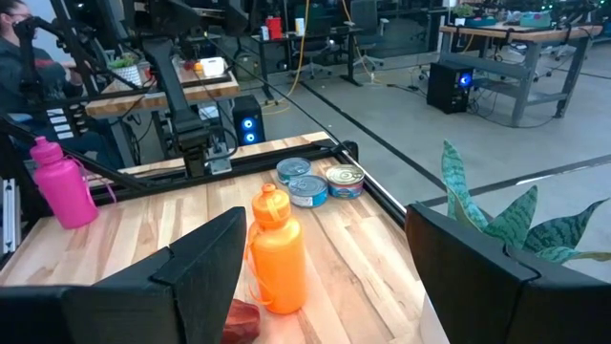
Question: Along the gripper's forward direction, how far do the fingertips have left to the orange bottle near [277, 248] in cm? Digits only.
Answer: 22.9

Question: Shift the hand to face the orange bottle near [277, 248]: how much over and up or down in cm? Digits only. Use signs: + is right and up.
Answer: (-4.4, -17.0)

